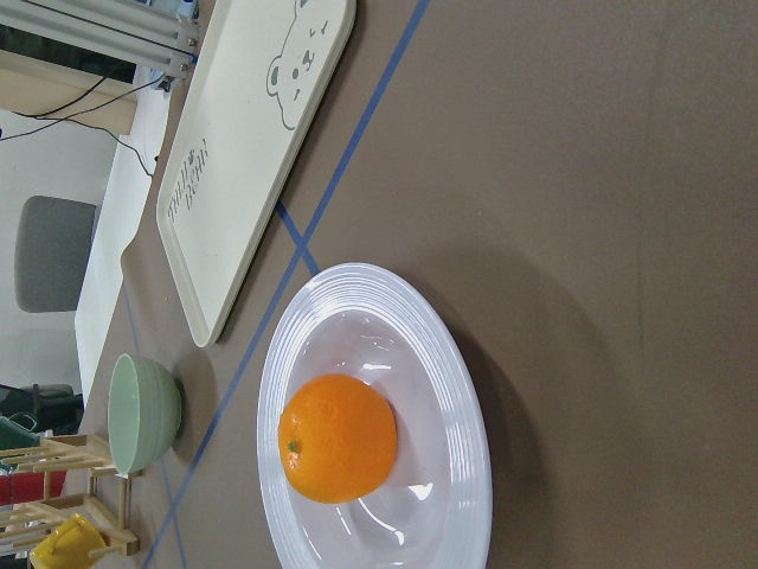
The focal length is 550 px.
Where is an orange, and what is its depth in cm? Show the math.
Position in the image: (338, 433)
Opposite edges: (337, 373), (337, 502)
Apparent span = 502 − 373 = 129 px
Real span ≈ 7.2 cm
Depth = focal length × real span ÷ apparent span = 550 × 7.2 ÷ 129 = 30.7 cm
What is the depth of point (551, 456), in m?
0.252
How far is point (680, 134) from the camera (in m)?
0.216
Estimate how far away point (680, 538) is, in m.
0.207
